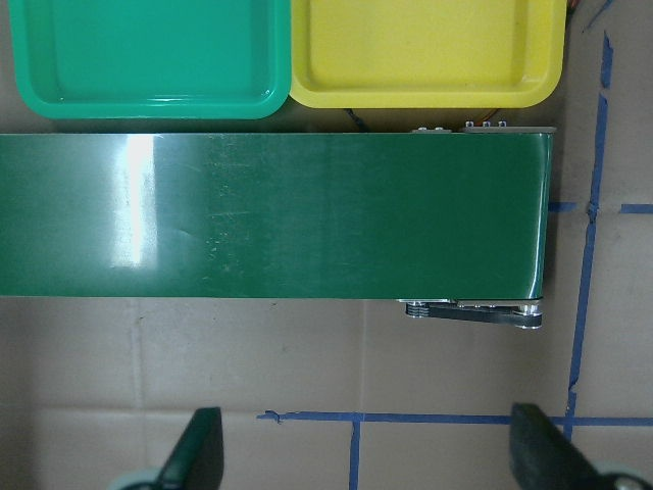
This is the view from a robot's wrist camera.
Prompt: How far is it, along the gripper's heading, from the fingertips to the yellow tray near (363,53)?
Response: ~324 millimetres

